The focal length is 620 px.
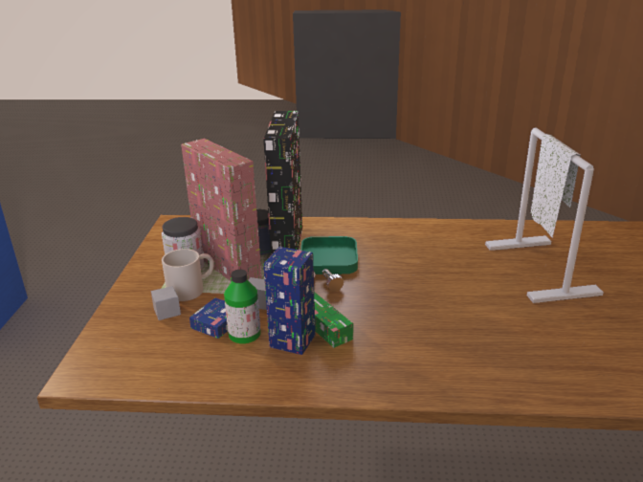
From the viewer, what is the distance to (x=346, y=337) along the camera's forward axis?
122.2 centimetres

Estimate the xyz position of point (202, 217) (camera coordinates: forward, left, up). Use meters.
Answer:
(1.443, 0.276, 0.054)

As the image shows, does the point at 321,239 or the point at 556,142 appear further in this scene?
the point at 321,239

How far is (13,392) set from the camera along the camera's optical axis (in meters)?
2.332

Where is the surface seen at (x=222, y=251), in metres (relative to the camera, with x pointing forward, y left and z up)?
(1.419, 0.226, -0.025)

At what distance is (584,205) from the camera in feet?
4.087

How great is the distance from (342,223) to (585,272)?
61.8 cm

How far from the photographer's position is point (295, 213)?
1.461m

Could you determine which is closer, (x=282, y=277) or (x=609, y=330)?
(x=282, y=277)

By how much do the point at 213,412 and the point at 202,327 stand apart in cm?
21.2

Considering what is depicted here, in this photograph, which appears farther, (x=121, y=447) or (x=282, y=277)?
(x=121, y=447)

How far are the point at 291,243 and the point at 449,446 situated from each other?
102.8cm

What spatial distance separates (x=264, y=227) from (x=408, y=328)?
446 millimetres

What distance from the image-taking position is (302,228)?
166.8cm

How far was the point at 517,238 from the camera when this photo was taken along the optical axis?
5.080 ft

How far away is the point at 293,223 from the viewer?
1434 mm

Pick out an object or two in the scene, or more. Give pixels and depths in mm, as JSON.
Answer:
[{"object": "block", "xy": [166, 302], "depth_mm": 1294}, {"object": "mug", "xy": [185, 275], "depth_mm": 1341}, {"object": "bolt", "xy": [333, 280], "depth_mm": 1374}, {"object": "box", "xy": [223, 207], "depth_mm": 1344}]

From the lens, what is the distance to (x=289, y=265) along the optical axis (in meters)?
1.121
